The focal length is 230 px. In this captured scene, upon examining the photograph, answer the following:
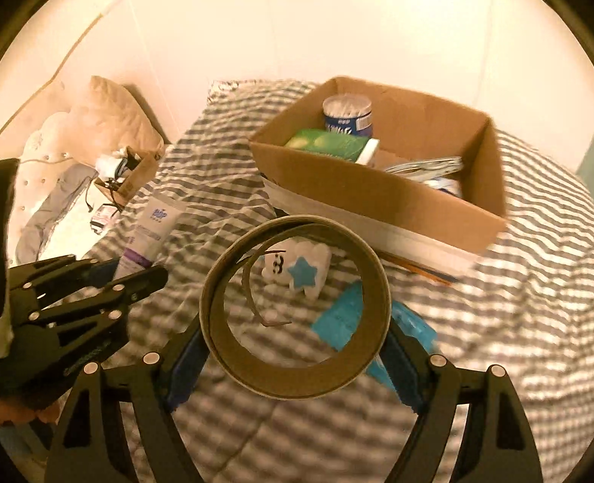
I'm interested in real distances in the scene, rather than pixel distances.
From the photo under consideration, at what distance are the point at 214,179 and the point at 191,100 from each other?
0.387 m

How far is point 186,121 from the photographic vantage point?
0.571 m

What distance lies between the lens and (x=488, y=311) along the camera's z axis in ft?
0.536

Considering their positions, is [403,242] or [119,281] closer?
[119,281]

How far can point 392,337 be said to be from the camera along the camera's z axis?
3.33 inches

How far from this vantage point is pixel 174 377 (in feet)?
0.199

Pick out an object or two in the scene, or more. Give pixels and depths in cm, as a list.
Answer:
- tape roll (295, 320): 18.9 cm
- box (375, 191): 14.8 cm

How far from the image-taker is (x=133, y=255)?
134 millimetres

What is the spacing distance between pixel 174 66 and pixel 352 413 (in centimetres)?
72.6

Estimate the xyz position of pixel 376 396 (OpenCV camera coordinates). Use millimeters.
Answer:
(57, 109, 134)

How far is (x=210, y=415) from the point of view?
0.415 feet

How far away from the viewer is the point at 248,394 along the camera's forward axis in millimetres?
145

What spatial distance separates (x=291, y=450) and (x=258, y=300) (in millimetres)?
132

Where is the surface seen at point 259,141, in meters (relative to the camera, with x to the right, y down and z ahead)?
(-0.033, -0.088, 0.192)

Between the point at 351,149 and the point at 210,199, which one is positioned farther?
the point at 210,199

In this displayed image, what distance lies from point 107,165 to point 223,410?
650 mm

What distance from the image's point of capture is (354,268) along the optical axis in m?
0.221

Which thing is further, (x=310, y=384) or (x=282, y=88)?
(x=282, y=88)
